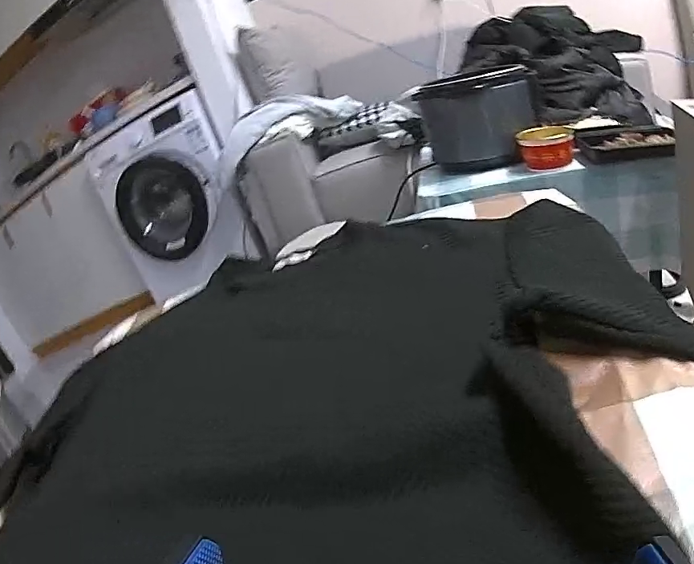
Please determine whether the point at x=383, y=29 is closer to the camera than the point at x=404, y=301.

Nope.

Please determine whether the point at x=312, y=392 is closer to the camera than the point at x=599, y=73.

Yep.

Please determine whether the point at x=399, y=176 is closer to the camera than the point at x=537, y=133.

Nope.

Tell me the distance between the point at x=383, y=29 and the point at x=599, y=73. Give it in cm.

About 148.9 centimeters.

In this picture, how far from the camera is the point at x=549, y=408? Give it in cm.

About 20.8 centimeters.

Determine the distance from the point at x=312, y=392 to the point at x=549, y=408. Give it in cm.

About 15.0 centimeters.

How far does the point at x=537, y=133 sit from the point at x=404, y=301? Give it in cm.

About 83.0 centimeters.

